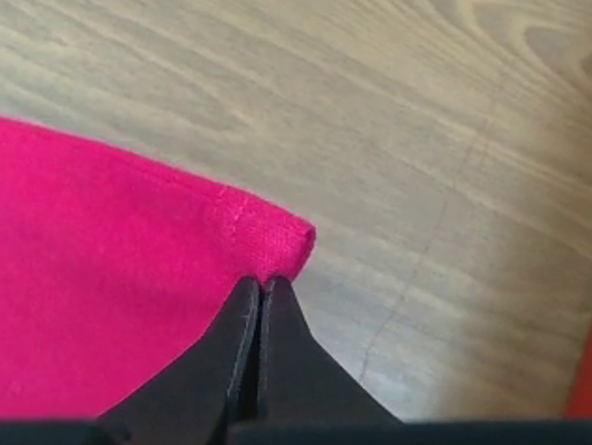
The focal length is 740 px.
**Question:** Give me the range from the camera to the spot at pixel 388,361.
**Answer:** 240 millimeters

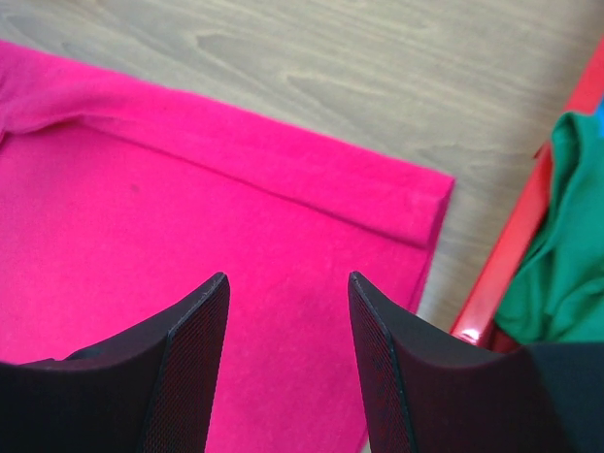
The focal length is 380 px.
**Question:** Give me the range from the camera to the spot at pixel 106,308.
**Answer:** 309 millimeters

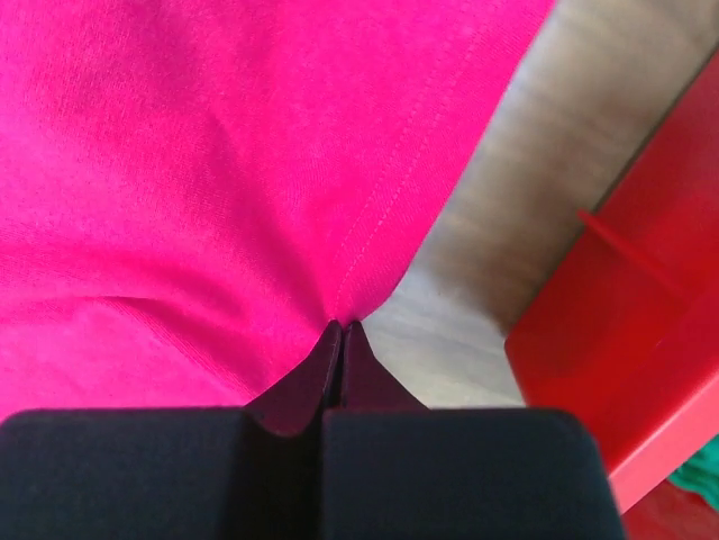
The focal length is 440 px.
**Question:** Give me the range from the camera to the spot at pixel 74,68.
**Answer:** 112 millimeters

